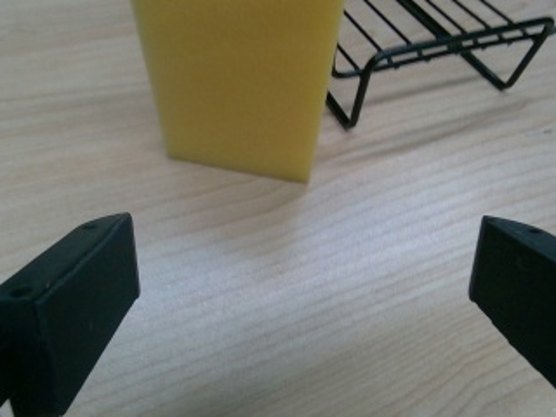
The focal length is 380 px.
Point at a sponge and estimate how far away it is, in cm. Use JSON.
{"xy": [242, 79], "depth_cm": 13.5}
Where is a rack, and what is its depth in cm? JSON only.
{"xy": [456, 44], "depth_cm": 17.1}
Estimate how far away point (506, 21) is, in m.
0.268
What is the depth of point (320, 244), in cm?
16.0
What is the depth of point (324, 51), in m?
0.120
